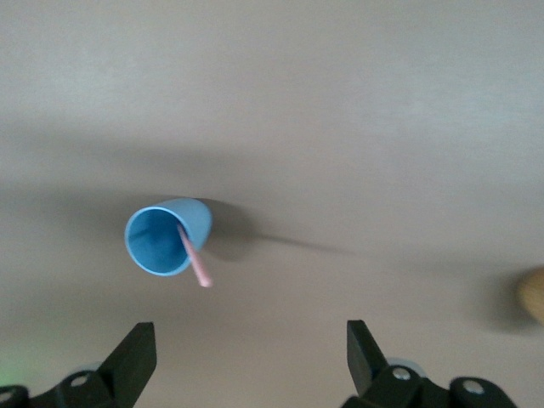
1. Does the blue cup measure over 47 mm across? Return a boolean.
true
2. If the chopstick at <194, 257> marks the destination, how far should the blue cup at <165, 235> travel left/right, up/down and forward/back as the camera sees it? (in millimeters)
61 to the right, 13 down, 94 back
